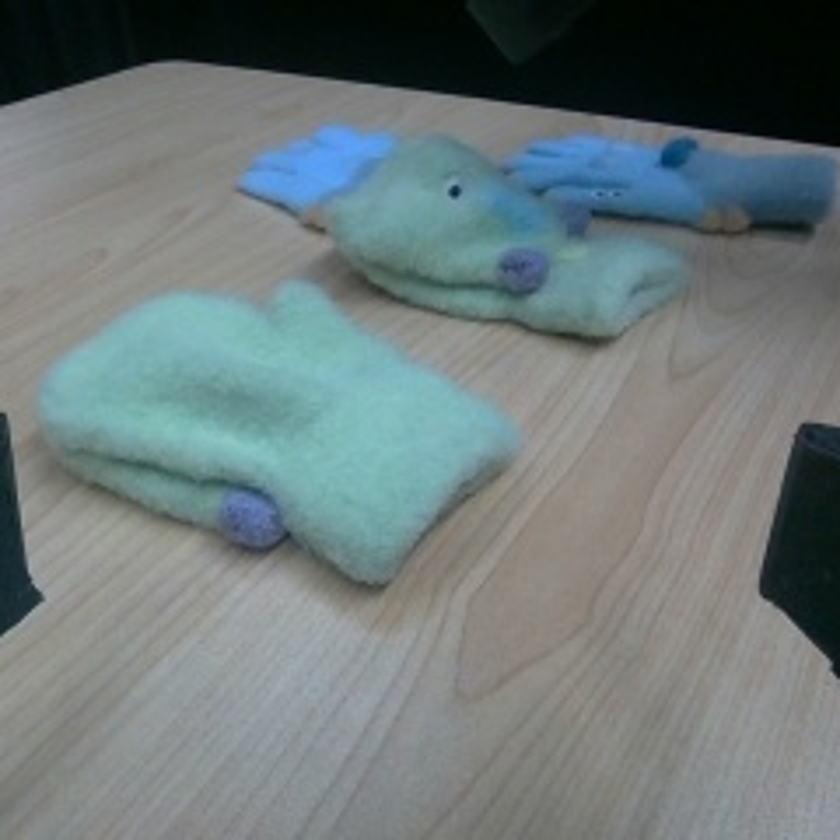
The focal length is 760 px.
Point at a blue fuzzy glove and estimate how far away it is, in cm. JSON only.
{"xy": [712, 190], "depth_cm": 30.4}
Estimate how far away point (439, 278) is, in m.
0.257
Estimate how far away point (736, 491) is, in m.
0.184
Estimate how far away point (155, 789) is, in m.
0.132
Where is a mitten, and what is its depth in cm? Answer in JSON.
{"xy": [232, 411], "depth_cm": 19.2}
